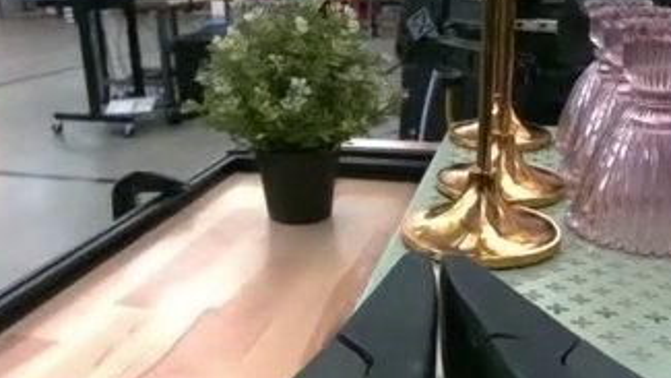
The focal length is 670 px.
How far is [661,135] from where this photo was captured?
0.280 m

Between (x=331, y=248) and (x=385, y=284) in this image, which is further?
(x=331, y=248)

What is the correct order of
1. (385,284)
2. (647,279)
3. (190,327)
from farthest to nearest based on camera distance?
(190,327), (647,279), (385,284)

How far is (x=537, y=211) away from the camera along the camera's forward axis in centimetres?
32.5

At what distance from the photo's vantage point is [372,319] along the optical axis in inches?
3.18

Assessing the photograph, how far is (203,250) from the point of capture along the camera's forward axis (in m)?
0.584

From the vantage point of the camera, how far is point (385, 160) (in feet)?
2.481

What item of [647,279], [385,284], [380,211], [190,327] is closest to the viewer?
[385,284]

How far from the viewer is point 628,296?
24.0cm

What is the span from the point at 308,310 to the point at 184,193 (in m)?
0.260

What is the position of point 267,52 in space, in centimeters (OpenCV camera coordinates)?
(-5.9, -12.1, 59.3)

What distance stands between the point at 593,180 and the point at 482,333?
0.784 ft

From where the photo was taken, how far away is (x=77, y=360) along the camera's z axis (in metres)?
0.434

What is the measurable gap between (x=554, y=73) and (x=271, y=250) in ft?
1.145

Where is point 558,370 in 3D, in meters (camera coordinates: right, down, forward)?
(0.022, 0.018, 0.067)

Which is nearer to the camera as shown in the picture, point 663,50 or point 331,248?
point 663,50

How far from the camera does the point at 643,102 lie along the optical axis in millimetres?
286

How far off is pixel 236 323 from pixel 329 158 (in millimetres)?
211

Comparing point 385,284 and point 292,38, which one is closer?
point 385,284

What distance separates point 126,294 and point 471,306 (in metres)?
0.469

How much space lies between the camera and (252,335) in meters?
0.456

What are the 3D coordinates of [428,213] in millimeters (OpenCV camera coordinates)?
(41, 11, 294)

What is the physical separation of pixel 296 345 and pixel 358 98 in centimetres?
25.2
